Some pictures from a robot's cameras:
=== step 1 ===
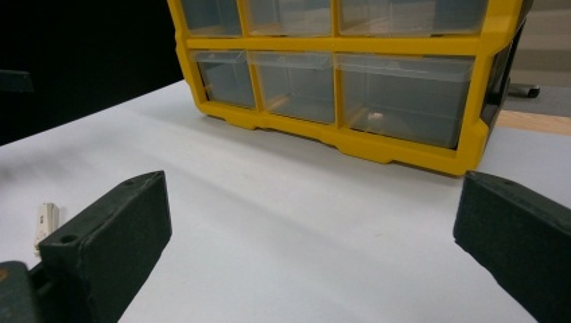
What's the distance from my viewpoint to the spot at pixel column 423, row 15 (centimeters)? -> In this image, the depth of the spot at pixel column 423, row 15 is roughly 22.3 cm.
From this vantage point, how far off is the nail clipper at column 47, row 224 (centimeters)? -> Judging by eye, the nail clipper at column 47, row 224 is 27.2 cm from the camera.
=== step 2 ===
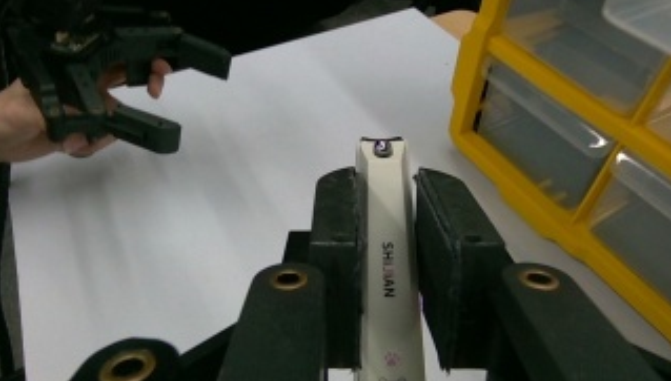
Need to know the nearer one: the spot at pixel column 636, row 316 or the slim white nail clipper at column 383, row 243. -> Depth-wise, of the spot at pixel column 636, row 316 and the slim white nail clipper at column 383, row 243, the nearer is the slim white nail clipper at column 383, row 243.
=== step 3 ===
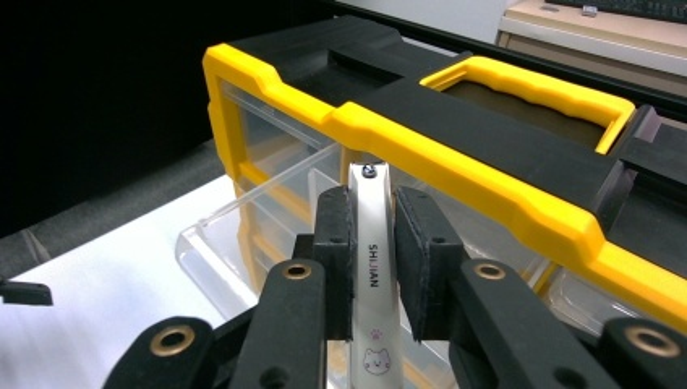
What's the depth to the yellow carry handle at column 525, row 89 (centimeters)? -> The distance between the lens and the yellow carry handle at column 525, row 89 is 24.1 cm.
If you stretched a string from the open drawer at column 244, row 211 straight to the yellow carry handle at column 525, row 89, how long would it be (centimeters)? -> The open drawer at column 244, row 211 and the yellow carry handle at column 525, row 89 sit about 20.4 cm from each other.
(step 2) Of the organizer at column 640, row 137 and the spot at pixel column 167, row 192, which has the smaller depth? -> In the depth comparison of the organizer at column 640, row 137 and the spot at pixel column 167, row 192, the closer one is the organizer at column 640, row 137.
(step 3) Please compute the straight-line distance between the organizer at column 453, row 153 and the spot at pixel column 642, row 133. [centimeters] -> The 3D distance between the organizer at column 453, row 153 and the spot at pixel column 642, row 133 comes to 11.8 cm.
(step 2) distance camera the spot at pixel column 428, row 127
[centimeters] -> The spot at pixel column 428, row 127 appears at a camera distance of 44.8 cm.
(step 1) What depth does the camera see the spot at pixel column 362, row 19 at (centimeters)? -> The spot at pixel column 362, row 19 has a depth from the camera of 25.3 cm.
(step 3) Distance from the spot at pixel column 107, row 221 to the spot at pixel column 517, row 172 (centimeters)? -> The spot at pixel column 107, row 221 lies at a distance from the spot at pixel column 517, row 172 of about 159.9 cm.
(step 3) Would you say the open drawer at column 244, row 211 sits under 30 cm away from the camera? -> Yes
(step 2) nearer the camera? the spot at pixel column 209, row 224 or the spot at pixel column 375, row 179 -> Comparing the spot at pixel column 209, row 224 and the spot at pixel column 375, row 179, the smaller distance from the camera belongs to the spot at pixel column 375, row 179.
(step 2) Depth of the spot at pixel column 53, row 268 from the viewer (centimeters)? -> Relative to the camera, the spot at pixel column 53, row 268 sits at a depth of 34.8 cm.
